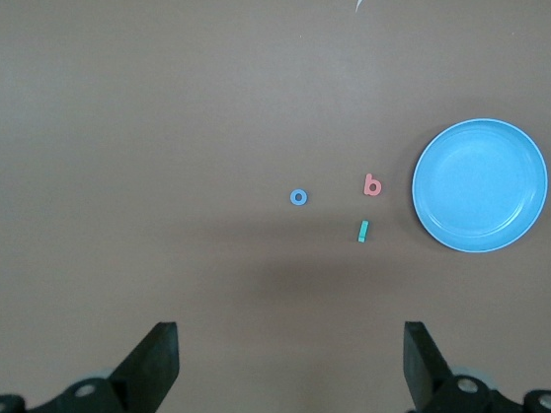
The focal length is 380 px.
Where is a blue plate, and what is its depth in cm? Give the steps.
Pixel: (481, 173)
Opposite edges: (412, 185), (546, 185)
Span in the image = 546 - 412 = 134 px
True span ≈ 19.9 cm
Distance from the camera = focal length * true span / span in the image = 380 * 19.9 / 134 = 56.4 cm
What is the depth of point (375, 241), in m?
0.593
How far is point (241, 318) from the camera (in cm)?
61.3
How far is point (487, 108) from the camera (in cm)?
56.5
